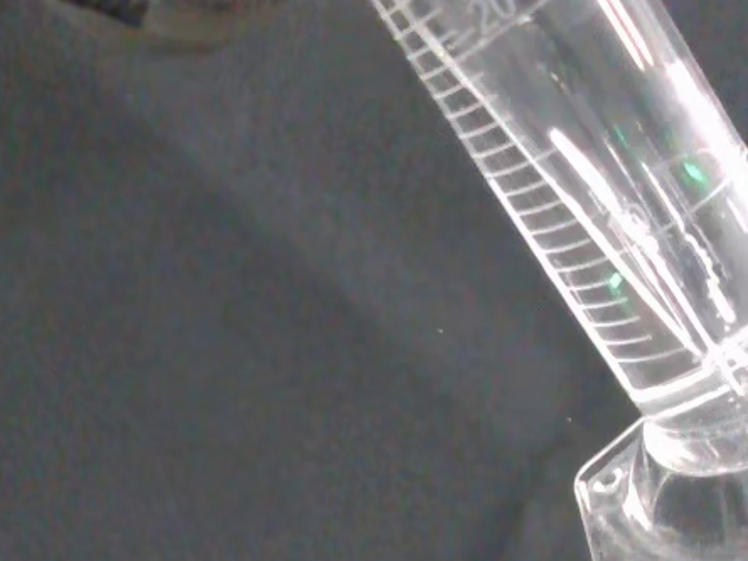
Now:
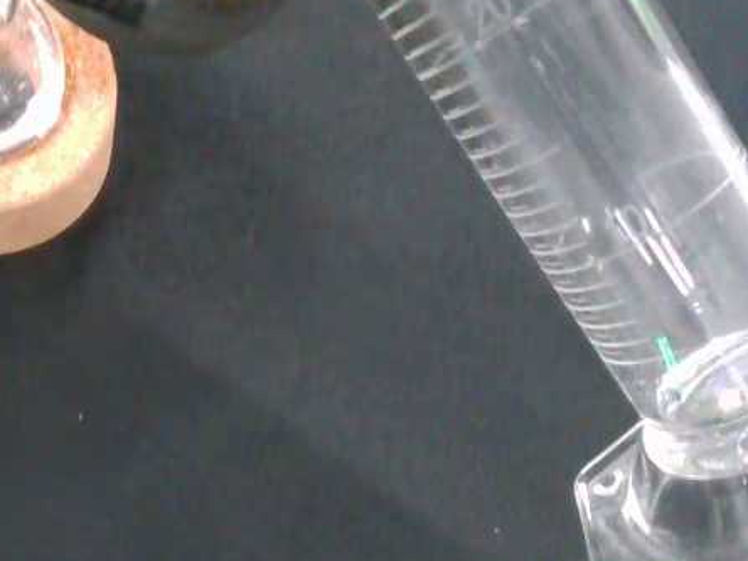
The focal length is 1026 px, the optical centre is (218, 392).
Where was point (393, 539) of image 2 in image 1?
[330, 331]
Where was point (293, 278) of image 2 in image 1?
[250, 23]
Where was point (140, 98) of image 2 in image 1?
out of view
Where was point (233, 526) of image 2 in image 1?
[159, 302]
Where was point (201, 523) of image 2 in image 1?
[124, 295]
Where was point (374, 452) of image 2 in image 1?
[320, 234]
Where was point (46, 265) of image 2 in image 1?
out of view
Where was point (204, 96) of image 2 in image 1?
out of view
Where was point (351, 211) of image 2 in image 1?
out of view
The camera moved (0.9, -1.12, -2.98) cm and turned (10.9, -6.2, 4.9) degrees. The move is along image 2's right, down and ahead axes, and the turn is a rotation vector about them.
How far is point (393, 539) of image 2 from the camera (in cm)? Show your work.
Same point in image 1: (330, 331)
Lens distortion: small
Without the rotation = (330, 331) rotated by (-10.9, 6.2, -4.9) degrees = (448, 513)
Shift in x = 448 − 393 = 55 px
Pixels from centre = 448 − 218 = 230 px
Depth = (focal length × move right − pixels from centre × move ahead) ÷ shift = (1026 × 0.9 − 230 × (-2.98)) ÷ 55 = (923.4 − (-685.4)) ÷ 55 = 1608.8 ÷ 55 = 29.3 cm
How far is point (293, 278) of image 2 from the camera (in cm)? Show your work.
Same point in image 1: (250, 23)
Lens distortion: small
Without the rotation = (250, 23) rotated by (-10.9, 6.2, -4.9) degrees = (336, 224)
Shift in y = 224 − 278 = -54 px
Pixels from centre = 224 − 392 = -168 px
Depth = (focal length × move down − pixels from centre × move ahead) ÷ shift = (1026 × (-1.12) − (-168) × (-2.98)) ÷ (-54) = (-1149.12 − 500.64) ÷ (-54) = -1649.76 ÷ (-54) = 30.6 cm
